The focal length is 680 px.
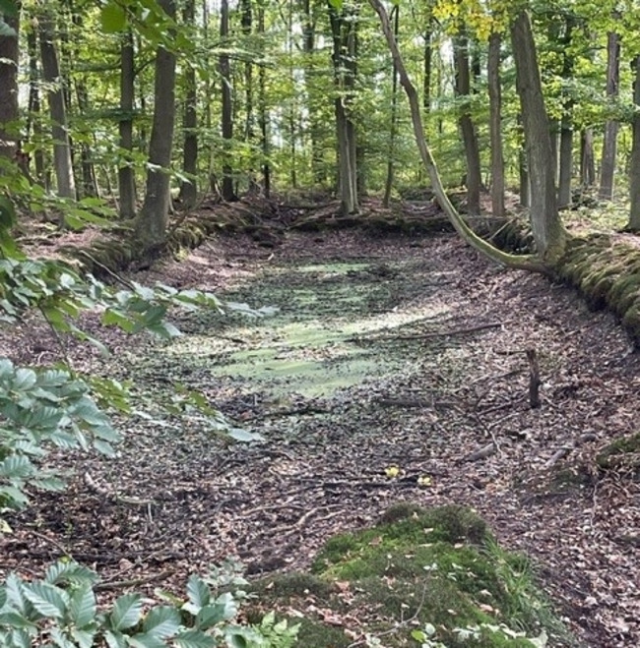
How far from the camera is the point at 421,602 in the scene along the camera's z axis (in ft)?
7.76

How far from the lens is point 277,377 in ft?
22.3

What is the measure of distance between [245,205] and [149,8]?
732 inches

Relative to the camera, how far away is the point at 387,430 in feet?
17.5

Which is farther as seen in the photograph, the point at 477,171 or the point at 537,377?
the point at 477,171

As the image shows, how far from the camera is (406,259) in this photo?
49.3ft

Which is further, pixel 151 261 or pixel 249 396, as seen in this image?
pixel 151 261

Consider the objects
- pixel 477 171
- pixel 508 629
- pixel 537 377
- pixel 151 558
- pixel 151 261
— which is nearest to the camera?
pixel 508 629

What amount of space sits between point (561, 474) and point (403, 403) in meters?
1.91

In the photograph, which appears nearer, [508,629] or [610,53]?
[508,629]

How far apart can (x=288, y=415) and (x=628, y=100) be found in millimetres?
7741

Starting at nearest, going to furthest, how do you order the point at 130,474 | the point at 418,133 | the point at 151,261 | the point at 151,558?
the point at 151,558, the point at 130,474, the point at 418,133, the point at 151,261

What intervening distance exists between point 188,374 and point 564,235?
17.7 feet

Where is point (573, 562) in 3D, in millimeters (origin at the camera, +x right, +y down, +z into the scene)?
(1197, 1130, 3195)

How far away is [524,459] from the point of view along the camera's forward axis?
14.9 feet

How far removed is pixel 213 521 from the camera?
393 centimetres

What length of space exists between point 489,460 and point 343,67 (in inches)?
590

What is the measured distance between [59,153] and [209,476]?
852 cm

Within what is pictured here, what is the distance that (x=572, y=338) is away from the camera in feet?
22.4

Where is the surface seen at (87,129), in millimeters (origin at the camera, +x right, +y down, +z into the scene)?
(-554, -464, 1610)

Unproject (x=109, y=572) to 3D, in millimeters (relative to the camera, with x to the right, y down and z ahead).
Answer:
(-1029, 1219, 3312)

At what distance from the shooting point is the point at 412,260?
1480 centimetres

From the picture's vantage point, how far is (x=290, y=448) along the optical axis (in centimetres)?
502
